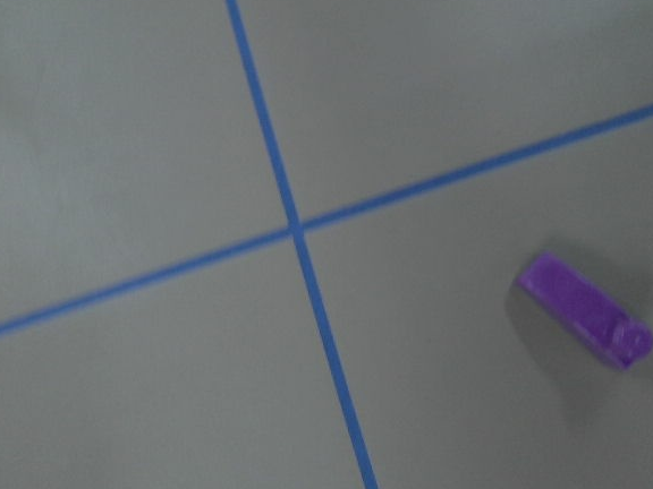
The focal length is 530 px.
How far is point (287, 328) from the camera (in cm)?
43.9
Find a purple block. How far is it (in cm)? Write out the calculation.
Position in the image: (619, 339)
Endpoints: (570, 331), (601, 292)
Span in pixels = sqrt((601 - 570)^2 + (331 - 292)^2) = 50 px
Physical span: about 3.6 cm
Depth = focal length * physical span / span in pixels = 530 * 3.6 / 50 = 38.2 cm
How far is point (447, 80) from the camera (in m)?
0.45
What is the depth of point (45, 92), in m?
0.50
